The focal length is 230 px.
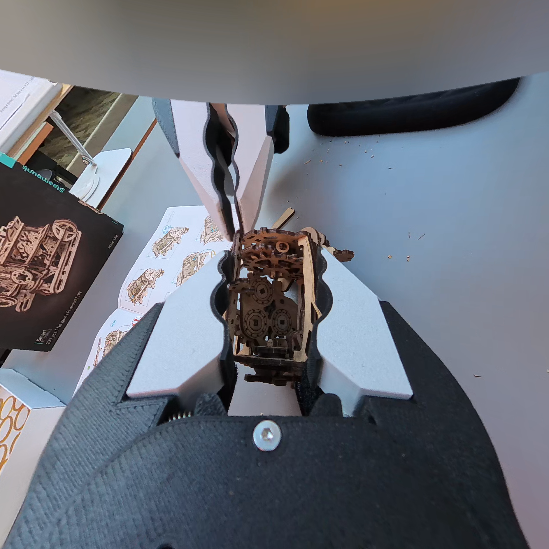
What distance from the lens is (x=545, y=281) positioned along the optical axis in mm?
139

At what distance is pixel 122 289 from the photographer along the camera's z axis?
0.29m

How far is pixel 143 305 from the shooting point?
26.7 centimetres

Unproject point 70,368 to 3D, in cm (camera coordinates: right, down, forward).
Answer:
(-24.9, 11.4, 28.7)

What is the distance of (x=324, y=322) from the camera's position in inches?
3.26

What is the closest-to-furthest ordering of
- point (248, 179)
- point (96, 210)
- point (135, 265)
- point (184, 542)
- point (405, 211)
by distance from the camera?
point (184, 542) < point (248, 179) < point (405, 211) < point (135, 265) < point (96, 210)

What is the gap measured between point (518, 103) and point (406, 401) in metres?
0.27

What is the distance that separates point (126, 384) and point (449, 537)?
0.07 m

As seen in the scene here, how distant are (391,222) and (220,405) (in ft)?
0.62

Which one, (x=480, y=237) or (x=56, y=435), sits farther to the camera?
(x=480, y=237)

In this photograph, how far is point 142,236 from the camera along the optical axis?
336 millimetres

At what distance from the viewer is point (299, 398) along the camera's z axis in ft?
0.55

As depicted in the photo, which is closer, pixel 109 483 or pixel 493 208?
pixel 109 483

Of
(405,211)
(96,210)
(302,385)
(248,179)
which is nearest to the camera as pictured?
(248,179)

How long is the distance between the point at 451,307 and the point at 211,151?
188 mm

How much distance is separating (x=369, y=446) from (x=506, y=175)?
0.22 meters

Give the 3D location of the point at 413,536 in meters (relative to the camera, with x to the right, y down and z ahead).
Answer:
(0.022, 0.042, 0.038)

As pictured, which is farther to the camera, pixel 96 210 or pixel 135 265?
pixel 96 210

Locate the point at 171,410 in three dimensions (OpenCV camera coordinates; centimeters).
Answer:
(-2.7, 3.6, 6.2)

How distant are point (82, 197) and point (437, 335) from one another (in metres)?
0.61

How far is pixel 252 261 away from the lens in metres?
0.15

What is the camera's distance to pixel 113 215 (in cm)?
40.1

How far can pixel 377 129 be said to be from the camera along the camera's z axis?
227 mm
